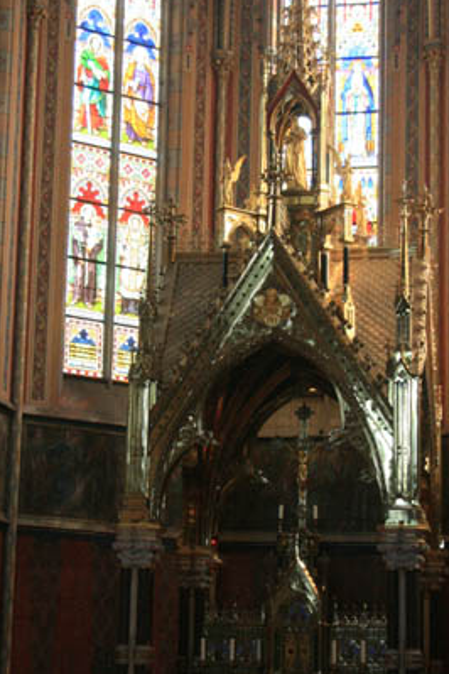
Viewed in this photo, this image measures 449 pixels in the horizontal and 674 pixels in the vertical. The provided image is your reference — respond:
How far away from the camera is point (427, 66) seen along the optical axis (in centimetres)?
2379

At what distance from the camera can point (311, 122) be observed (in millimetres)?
21576

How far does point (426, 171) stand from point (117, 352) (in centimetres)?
521

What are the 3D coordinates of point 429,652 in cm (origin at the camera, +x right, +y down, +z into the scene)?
(257, 396, 2018)

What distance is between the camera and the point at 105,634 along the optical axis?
21946mm

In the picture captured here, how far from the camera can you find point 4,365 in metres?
21.9

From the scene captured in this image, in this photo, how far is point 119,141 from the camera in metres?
24.0

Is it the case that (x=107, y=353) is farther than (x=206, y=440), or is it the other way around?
(x=107, y=353)

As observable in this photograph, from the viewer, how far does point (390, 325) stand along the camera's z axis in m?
19.9

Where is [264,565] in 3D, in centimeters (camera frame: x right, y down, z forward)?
(56, 322, 2275)

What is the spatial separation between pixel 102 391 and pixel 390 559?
593cm

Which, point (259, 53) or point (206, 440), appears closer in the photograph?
point (206, 440)

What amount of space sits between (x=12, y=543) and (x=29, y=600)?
2.76 ft

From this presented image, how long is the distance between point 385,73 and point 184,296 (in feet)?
18.7

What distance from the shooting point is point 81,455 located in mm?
22408

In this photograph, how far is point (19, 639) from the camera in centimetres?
2145

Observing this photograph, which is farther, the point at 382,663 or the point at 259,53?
the point at 259,53

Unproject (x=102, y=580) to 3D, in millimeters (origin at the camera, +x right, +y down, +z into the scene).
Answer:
(-1682, 3341, 22141)

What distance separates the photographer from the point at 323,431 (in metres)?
22.9

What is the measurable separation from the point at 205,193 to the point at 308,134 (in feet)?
8.82

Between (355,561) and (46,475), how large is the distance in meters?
4.46
